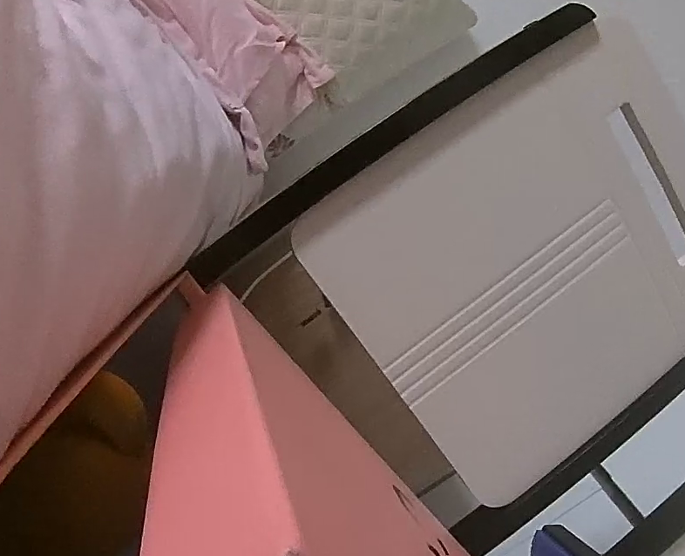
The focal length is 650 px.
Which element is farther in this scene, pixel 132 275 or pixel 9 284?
pixel 132 275

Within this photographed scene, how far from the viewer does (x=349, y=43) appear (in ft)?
3.807

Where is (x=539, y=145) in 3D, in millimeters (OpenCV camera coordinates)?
(149, -105, 481)

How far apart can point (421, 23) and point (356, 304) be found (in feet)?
2.880

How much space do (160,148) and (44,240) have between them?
159mm

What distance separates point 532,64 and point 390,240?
178 millimetres

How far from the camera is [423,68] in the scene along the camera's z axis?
131.7cm

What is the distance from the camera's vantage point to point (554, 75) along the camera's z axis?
0.477 m

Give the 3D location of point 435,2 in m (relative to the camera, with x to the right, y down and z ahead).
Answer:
(0.172, -0.535, 1.170)

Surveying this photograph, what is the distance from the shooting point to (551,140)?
48.3cm

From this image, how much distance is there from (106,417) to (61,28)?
5.88 inches

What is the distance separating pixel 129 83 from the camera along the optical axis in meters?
0.317

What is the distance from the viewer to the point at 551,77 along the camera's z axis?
476 millimetres

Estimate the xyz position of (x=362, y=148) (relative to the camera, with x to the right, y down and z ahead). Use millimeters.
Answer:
(14, -91, 454)

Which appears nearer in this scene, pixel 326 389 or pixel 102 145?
pixel 102 145

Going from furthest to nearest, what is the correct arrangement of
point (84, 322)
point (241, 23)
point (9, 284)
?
1. point (241, 23)
2. point (84, 322)
3. point (9, 284)

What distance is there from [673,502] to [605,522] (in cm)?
59.5

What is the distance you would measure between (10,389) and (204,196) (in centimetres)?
31.2

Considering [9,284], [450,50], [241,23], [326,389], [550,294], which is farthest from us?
[450,50]

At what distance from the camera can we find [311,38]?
3.773 feet

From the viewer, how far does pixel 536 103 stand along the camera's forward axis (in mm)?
477

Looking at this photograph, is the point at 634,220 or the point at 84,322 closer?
the point at 84,322

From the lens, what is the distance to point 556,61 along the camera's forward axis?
1.559 feet
